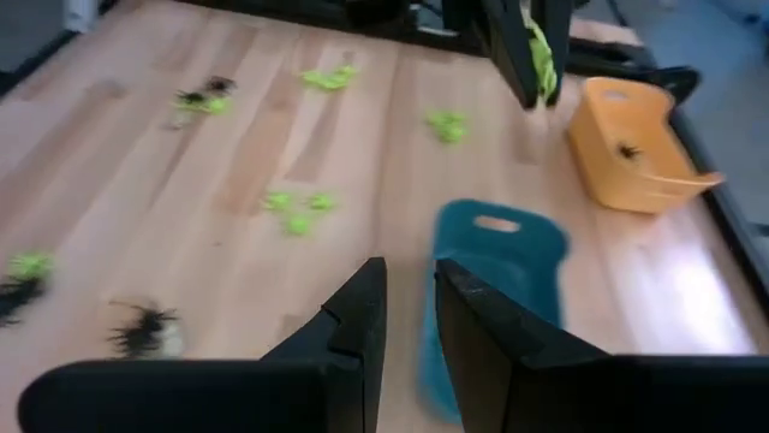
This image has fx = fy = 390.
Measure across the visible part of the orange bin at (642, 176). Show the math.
Actual size: about 16.2 cm
Opposite edges: (597, 77), (668, 207)
Size in the image = sqrt((668 - 597)^2 + (207 - 77)^2) = 148 px
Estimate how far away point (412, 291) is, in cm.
30.9
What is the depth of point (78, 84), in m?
0.402
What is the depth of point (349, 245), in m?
0.327
